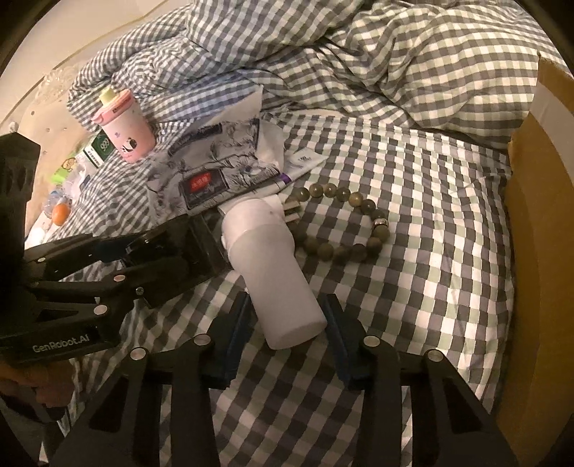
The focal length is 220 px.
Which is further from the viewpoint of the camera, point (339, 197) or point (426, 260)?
point (339, 197)

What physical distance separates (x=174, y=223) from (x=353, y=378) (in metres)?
0.14

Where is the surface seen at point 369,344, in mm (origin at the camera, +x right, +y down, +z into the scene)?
(31, 39, 74)

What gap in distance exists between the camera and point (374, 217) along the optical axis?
0.508ft

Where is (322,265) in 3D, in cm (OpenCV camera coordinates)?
(2.4, 1.6, 14.6)

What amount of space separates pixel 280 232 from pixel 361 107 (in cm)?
21.7

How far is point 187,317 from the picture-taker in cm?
14.1

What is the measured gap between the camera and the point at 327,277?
0.14 m

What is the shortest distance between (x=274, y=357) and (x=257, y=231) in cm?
7.5

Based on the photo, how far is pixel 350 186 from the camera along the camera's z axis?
0.578ft

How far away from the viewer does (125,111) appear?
0.26 metres

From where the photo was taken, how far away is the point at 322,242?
6.17 inches

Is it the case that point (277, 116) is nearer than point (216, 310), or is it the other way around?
point (216, 310)

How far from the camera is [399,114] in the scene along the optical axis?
0.21m

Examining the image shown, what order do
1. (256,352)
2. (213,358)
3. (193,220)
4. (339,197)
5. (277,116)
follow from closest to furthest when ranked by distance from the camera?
(213,358) → (256,352) → (193,220) → (339,197) → (277,116)

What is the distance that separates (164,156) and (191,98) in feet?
0.73

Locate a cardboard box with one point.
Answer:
[538, 252]

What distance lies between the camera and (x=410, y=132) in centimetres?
19.5
